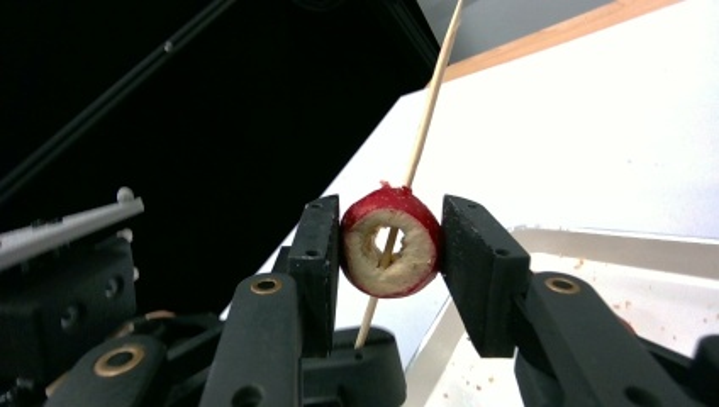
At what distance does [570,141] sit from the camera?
264 mm

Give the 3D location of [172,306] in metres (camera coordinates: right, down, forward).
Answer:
(-0.566, 0.312, 1.112)

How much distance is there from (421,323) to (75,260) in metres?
0.190

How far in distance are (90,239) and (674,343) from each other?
229mm

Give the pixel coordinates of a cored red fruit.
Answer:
[390, 243]

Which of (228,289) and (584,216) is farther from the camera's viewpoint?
(228,289)

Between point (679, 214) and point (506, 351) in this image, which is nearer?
point (506, 351)

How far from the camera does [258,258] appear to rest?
1.241 metres

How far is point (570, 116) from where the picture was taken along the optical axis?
0.284m

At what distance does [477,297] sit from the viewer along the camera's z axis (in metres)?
0.077

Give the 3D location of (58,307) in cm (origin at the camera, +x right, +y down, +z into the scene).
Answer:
(-9.3, 3.2, 11.3)

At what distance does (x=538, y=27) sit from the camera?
4.749ft

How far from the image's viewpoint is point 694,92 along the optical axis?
0.222 metres

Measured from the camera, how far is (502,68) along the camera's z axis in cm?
42.5

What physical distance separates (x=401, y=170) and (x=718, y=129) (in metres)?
0.267

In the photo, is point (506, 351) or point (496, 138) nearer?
point (506, 351)

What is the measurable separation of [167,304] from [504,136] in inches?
43.81

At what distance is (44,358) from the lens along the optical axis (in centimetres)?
11.0
